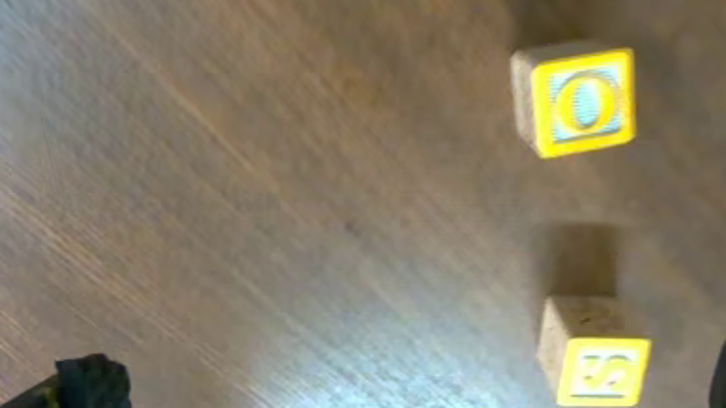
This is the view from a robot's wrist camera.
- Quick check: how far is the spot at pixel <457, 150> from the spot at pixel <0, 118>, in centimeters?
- around 16.1 cm
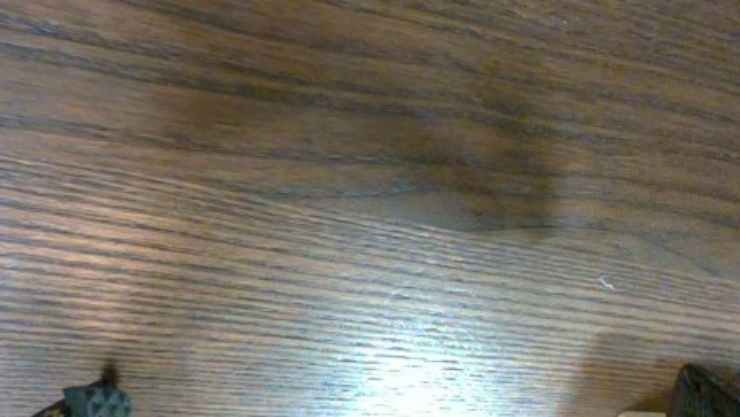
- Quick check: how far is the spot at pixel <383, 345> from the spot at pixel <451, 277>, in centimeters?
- around 2.0 cm
